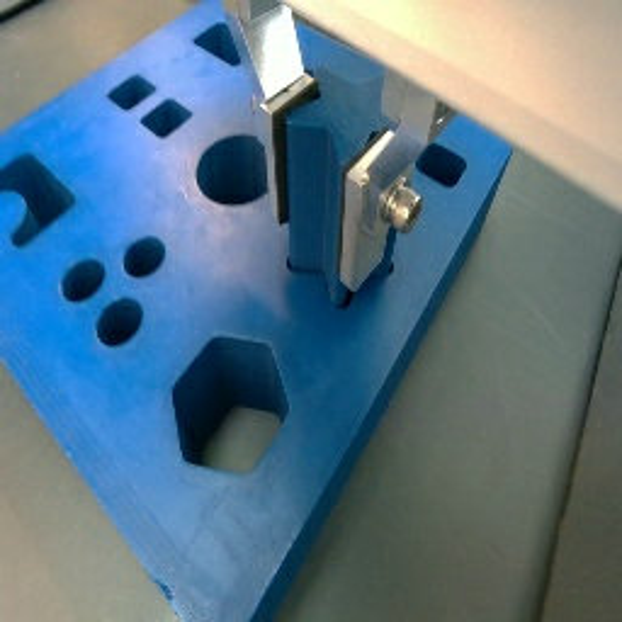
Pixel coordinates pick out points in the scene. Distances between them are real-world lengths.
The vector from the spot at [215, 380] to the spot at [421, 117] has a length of 110 mm.
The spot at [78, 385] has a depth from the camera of 141 mm.
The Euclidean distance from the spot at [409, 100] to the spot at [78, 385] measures 135 mm.
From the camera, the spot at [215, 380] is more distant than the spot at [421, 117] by 61 mm.
